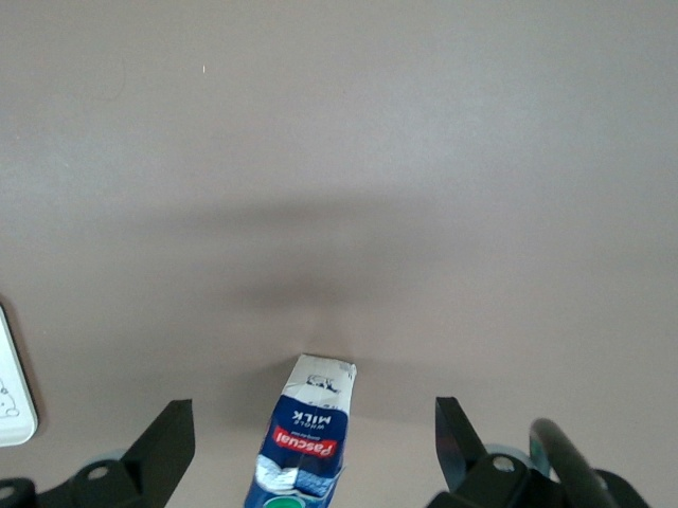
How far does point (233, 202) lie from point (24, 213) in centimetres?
26.7

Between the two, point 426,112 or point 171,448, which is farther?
point 426,112

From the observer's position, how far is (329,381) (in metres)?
0.442

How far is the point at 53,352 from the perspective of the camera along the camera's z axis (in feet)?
1.785

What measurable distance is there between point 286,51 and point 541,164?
308mm

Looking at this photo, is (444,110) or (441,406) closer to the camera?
(441,406)

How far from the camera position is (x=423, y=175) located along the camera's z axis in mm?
463

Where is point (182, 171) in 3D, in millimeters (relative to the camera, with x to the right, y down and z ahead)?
(-187, -99, 481)

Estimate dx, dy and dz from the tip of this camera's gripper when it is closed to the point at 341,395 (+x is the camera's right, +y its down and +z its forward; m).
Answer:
(0.011, 0.082, 0.253)

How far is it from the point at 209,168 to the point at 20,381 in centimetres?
39.1

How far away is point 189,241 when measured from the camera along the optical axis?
499 mm

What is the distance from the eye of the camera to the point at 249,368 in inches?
20.89

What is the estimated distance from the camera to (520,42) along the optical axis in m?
0.427

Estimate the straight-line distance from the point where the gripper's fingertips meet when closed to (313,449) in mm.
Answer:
195

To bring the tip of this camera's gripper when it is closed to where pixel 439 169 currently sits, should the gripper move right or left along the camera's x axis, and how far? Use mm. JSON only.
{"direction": "right", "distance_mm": 120}

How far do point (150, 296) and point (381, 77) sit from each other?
0.384 metres

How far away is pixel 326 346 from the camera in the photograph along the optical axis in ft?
1.696

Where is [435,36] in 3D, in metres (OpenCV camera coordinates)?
(0.100, -0.233, 0.431)

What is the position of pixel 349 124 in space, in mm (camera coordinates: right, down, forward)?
(8, -147, 457)

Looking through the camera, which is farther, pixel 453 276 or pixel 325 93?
pixel 453 276

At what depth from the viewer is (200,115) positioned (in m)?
0.465

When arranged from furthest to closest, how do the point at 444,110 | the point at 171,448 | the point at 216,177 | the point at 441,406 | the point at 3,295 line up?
the point at 3,295 → the point at 216,177 → the point at 444,110 → the point at 441,406 → the point at 171,448

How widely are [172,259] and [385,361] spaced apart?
11.56 inches

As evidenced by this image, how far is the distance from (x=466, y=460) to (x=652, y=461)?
1.922 feet

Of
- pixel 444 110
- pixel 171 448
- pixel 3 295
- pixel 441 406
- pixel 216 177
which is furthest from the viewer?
pixel 3 295

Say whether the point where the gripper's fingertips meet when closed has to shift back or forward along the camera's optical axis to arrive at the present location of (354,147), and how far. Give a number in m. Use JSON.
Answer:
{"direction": "forward", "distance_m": 0.298}

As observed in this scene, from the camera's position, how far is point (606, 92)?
0.432 m
